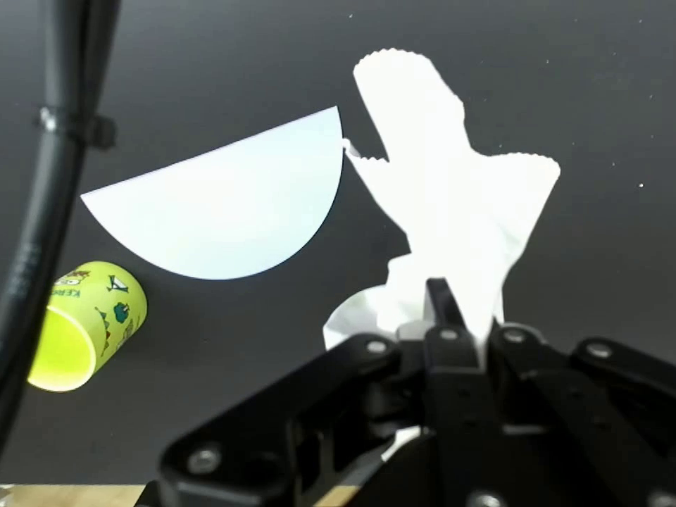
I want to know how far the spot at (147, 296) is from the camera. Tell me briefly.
The spot at (147, 296) is at a depth of 0.534m.

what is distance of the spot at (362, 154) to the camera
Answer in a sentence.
Along the camera's viewing axis, the spot at (362, 154) is 0.451m out.

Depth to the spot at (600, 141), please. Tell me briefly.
The depth at the spot at (600, 141) is 0.420m.

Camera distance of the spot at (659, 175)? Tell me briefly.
The camera is separated from the spot at (659, 175) by 0.423m.

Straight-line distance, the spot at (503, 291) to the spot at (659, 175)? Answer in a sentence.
The vector from the spot at (503, 291) to the spot at (659, 175) has a length of 0.163m.

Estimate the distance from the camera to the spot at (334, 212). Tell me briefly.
The camera is separated from the spot at (334, 212) by 0.473m.

